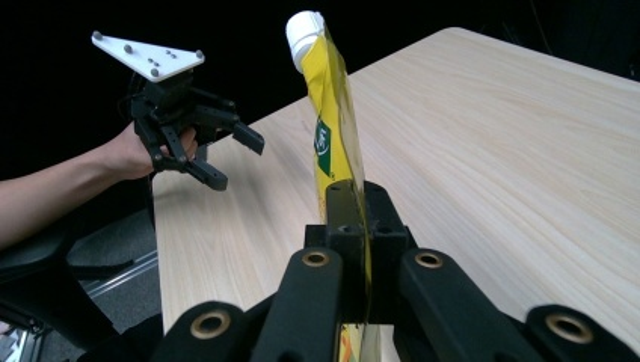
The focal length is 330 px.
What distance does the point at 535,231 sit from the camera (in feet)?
0.963

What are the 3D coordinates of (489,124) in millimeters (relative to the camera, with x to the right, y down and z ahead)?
(210, -70, 403)

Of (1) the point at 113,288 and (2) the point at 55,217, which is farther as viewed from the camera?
(1) the point at 113,288

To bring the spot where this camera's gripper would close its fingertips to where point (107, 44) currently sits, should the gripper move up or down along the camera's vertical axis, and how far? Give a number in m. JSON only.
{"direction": "up", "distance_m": 0.128}

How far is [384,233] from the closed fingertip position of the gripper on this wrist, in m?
0.036

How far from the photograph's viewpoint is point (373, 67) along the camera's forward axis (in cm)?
58.4

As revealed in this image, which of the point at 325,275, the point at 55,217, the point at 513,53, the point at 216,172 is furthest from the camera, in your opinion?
the point at 513,53

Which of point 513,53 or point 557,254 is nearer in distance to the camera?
point 557,254

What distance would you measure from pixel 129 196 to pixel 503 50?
51.99 inches

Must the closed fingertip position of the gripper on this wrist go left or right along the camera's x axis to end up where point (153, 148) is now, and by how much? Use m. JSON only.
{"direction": "left", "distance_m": 0.171}

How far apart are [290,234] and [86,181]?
0.267m

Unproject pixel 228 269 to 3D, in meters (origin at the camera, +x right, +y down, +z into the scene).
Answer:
(-0.100, 0.097, 0.361)

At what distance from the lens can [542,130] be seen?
14.69 inches

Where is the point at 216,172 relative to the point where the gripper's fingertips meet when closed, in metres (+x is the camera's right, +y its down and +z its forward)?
(-0.108, -0.014, 0.205)

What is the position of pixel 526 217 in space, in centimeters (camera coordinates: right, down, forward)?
(19.3, 3.5, 30.5)

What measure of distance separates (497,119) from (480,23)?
110.2 centimetres

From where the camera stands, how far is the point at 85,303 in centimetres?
53.2

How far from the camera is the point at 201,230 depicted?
0.417 metres

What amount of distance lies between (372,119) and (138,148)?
1.006ft

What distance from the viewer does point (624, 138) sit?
0.337m

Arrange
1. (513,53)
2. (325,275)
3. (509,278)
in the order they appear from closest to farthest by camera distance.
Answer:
(325,275) → (509,278) → (513,53)

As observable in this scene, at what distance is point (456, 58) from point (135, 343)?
2.088ft

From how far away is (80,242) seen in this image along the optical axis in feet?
5.077

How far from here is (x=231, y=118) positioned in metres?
0.368

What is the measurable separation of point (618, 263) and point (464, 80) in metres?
0.308

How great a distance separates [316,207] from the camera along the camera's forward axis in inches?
15.27

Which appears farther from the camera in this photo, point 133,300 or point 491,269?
point 133,300
